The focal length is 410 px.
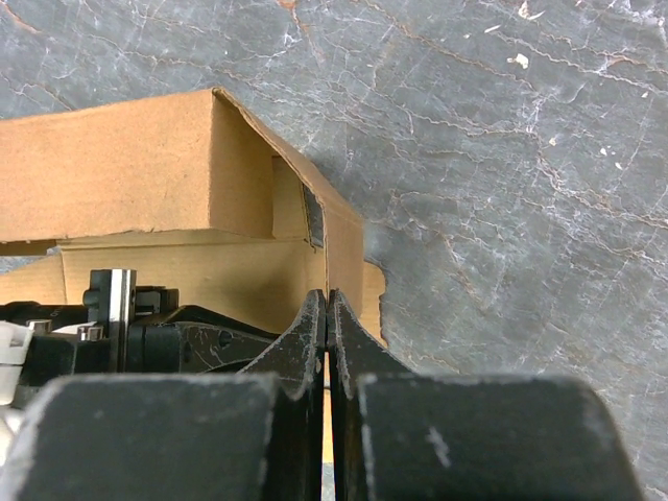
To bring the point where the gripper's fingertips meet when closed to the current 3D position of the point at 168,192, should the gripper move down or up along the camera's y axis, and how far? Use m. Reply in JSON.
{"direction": "up", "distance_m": 0.039}

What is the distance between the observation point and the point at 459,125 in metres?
0.223

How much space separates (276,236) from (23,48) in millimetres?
213

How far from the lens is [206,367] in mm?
163

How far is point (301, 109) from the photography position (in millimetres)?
238

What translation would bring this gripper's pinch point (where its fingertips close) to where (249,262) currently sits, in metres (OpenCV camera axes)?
(-0.046, -0.012, 0.092)

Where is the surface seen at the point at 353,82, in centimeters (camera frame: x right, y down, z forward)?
(1.2, -9.5, 23.1)

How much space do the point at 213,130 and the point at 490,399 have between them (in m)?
0.133

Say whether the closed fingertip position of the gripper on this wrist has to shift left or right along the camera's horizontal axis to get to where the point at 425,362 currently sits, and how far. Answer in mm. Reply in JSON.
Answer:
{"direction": "right", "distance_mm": 57}

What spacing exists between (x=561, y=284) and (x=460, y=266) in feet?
0.178

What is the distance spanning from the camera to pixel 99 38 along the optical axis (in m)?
0.256

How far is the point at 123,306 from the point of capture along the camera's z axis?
14.5cm

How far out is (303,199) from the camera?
9.36 inches

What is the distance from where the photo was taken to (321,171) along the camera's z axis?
0.239 meters

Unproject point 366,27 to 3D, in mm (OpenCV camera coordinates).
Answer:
(19, -125, 227)

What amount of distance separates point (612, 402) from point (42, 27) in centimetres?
34.9

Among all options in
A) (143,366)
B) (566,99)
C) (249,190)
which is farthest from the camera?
(566,99)

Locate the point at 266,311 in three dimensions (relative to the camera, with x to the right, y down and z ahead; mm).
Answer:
(-39, 36, 244)

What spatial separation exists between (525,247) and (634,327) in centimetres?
7.1

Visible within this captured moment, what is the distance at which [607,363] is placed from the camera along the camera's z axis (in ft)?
0.726

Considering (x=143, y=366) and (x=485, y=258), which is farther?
(x=485, y=258)

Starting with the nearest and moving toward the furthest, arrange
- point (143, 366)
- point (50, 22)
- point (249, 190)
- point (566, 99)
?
point (143, 366) → point (249, 190) → point (566, 99) → point (50, 22)

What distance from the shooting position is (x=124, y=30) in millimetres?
253

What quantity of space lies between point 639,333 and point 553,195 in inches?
3.44

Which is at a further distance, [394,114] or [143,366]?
[394,114]

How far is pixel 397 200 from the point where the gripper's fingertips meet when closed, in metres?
0.104

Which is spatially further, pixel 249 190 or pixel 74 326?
pixel 249 190
